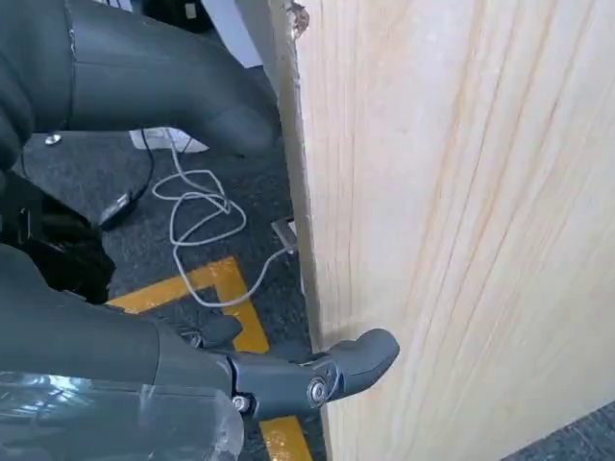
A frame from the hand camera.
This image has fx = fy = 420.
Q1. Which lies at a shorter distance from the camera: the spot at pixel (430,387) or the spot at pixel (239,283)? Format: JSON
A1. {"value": "spot at pixel (430,387)"}

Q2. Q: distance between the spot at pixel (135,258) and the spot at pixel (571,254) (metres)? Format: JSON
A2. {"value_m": 0.914}

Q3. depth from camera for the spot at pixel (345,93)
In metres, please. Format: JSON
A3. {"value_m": 0.107}

